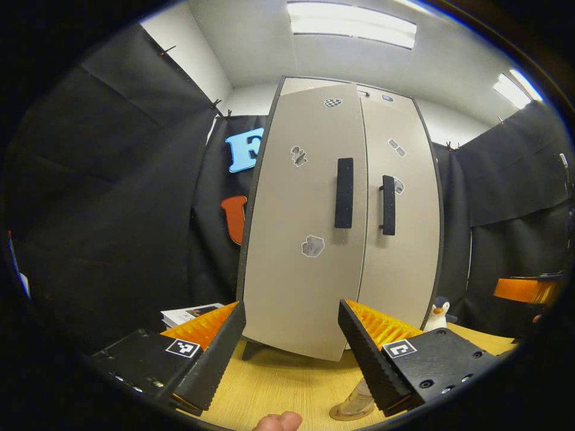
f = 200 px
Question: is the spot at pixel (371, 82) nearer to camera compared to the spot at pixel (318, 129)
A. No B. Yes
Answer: A.

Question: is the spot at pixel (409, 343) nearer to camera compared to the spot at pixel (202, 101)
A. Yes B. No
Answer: A.

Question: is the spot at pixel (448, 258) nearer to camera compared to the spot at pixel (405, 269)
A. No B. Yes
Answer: A.

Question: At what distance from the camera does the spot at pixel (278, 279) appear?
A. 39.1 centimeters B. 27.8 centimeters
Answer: A.

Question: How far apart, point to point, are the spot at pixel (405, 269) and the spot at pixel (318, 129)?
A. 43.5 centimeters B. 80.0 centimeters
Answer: A.

